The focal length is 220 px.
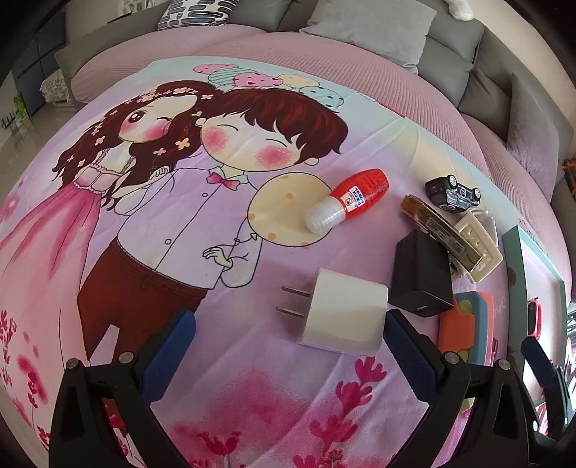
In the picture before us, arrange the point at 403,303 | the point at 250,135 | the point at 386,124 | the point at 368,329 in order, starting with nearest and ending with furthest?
the point at 368,329 < the point at 403,303 < the point at 250,135 < the point at 386,124

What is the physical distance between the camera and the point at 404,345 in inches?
3.30

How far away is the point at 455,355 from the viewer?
0.06 m

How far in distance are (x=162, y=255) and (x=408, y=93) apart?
1.673 ft

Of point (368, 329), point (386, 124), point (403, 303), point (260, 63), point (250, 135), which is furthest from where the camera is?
point (260, 63)

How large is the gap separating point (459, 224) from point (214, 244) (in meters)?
0.19

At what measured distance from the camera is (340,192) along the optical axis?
14.5 cm

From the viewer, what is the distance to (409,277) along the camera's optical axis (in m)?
0.12

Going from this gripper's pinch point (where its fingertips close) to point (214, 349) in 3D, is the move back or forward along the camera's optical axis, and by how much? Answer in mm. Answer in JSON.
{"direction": "back", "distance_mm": 24}

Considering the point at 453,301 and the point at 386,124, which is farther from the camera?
the point at 386,124

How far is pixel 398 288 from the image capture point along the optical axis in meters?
0.13

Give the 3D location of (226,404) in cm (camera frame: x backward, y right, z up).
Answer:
(-9.4, -3.2, -8.4)

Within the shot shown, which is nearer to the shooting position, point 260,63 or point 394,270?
point 394,270

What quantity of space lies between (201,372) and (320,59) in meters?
0.52

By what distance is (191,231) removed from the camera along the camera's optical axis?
13.4cm

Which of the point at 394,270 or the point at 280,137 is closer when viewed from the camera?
the point at 394,270

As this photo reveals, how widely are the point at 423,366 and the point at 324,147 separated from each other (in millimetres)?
179

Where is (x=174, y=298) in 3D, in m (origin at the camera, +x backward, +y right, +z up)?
(-0.114, -0.065, -0.029)

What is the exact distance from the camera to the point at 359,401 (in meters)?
0.10

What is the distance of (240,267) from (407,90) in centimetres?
50.5

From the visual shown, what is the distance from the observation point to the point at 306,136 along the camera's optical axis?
18.3 centimetres

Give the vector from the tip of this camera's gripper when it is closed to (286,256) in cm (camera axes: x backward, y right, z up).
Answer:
(-0.8, 0.0, 2.9)

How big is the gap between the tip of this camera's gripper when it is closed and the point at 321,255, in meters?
0.04

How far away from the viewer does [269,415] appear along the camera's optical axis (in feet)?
0.31

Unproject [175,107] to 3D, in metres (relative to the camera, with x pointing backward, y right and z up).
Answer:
(-0.177, -0.118, 0.149)

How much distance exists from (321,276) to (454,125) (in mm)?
506

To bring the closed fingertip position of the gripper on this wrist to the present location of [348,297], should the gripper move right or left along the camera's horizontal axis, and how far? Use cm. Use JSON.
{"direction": "right", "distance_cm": 3.2}
